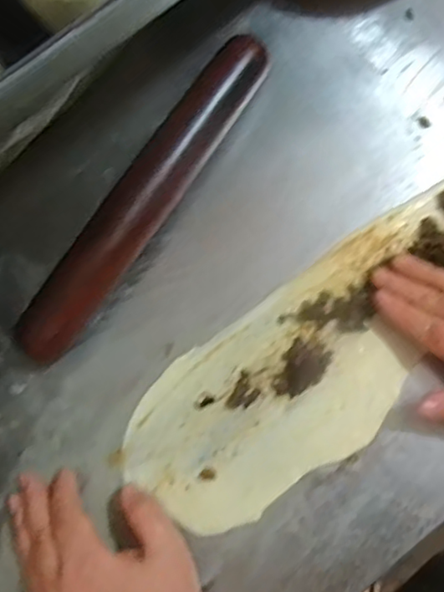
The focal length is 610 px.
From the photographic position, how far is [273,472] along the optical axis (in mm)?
413

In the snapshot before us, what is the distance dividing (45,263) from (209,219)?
0.408 feet

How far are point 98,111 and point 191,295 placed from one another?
0.521ft

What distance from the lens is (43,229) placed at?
0.48 m

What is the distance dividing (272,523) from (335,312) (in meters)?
0.15

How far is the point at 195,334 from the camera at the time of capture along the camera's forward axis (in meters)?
0.44

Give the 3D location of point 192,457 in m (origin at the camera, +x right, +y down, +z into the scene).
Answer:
(-0.018, 0.110, 0.421)

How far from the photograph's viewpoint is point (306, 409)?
0.42 m

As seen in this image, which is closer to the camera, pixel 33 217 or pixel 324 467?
pixel 324 467

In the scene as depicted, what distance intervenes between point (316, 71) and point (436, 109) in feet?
0.32

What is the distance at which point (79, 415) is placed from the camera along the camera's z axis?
44.4cm

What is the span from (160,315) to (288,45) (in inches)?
9.18

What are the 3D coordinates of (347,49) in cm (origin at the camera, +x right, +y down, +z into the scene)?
(10.0, -19.6, 47.7)

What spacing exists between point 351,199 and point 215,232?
105 mm

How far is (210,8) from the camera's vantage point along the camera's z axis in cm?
49.8

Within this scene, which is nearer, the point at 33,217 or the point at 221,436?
the point at 221,436

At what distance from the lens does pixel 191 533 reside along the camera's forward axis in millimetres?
408

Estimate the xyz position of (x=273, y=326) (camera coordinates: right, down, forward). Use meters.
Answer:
(0.038, 0.022, 0.434)

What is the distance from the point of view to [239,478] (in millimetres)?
414

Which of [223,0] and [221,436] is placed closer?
[221,436]

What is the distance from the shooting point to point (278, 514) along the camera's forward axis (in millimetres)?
406
